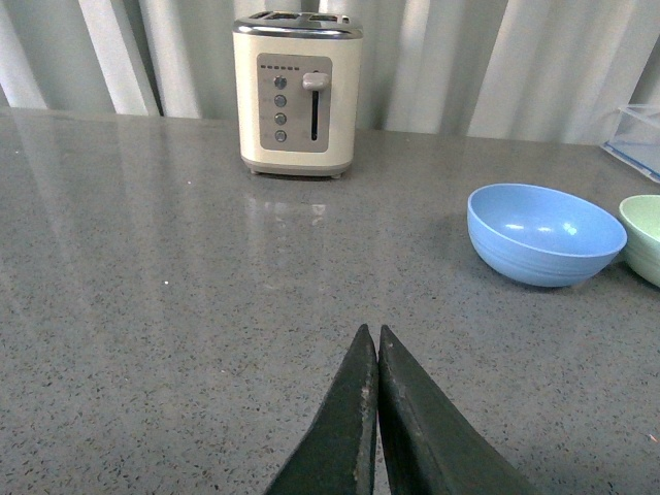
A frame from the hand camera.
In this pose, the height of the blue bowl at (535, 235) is 2.2 inches.
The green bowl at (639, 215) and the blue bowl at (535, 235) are 4.3 inches apart.
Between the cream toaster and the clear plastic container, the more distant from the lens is the clear plastic container.
